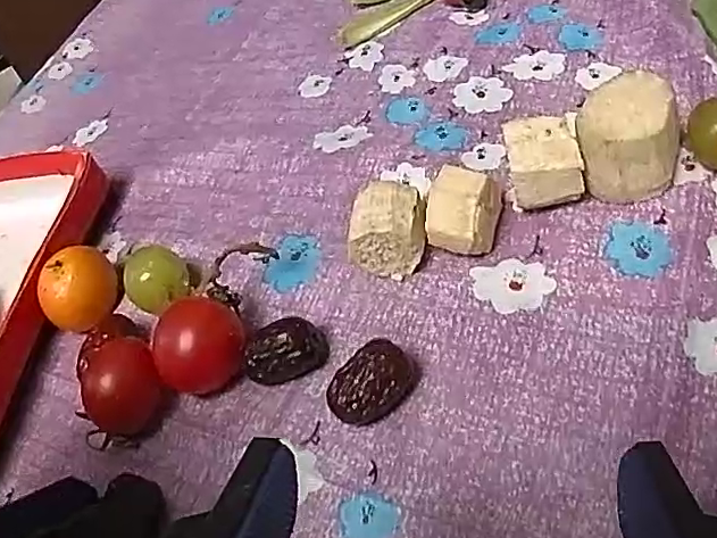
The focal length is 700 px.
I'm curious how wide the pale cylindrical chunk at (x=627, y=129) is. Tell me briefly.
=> I'd put it at 3.3 cm.
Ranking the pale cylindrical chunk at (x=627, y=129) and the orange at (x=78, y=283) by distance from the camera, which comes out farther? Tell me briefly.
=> I'd go with the orange.
